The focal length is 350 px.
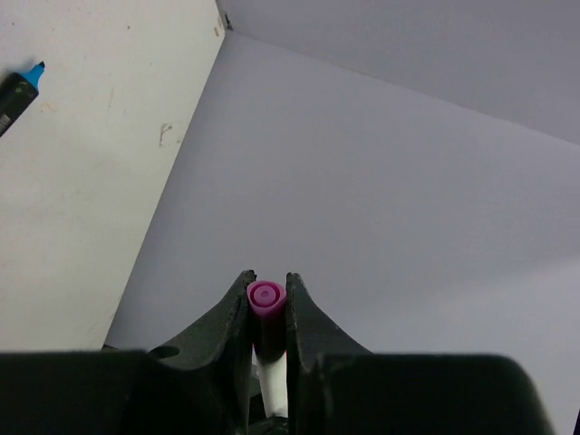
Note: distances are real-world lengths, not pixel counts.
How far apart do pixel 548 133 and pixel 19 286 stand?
0.965 m

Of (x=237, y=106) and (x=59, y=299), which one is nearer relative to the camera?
(x=59, y=299)

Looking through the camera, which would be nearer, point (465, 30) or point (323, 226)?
point (465, 30)

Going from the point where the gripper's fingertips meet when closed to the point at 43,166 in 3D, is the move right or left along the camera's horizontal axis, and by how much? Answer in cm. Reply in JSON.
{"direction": "left", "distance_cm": 26.4}

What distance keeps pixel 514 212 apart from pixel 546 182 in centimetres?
9.8

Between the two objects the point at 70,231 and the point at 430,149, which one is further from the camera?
the point at 430,149

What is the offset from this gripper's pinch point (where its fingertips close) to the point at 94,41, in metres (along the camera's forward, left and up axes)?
(0.239, 0.215, 0.223)

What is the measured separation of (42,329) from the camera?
47.2cm

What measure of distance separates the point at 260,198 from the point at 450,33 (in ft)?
1.504

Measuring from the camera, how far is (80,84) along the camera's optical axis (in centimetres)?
38.8

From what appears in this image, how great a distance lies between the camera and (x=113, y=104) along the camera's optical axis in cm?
45.9

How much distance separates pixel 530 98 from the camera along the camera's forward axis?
0.651m

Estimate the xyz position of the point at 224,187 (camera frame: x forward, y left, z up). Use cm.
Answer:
(76.1, 15.4, 7.1)

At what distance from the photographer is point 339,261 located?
2.450 ft

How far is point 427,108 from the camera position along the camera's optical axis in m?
0.778

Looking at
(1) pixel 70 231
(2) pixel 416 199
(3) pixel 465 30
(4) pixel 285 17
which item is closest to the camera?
(1) pixel 70 231

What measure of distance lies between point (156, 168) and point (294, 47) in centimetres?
39.9

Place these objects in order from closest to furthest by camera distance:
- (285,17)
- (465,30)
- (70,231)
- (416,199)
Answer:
1. (70,231)
2. (465,30)
3. (285,17)
4. (416,199)

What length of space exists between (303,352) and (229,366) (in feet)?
0.048

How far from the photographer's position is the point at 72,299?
521 mm

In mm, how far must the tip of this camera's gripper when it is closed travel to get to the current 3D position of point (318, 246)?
606

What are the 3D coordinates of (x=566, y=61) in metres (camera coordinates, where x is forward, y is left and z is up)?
(0.539, -0.418, 0.245)

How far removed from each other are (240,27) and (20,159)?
0.577m

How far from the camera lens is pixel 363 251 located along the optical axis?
749 millimetres

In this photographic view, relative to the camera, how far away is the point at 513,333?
728mm

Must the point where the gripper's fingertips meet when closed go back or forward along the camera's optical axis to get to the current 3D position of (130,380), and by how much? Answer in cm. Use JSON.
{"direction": "back", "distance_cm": 11.5}

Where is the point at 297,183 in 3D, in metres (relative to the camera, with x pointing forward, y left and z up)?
(0.764, -0.004, 0.079)
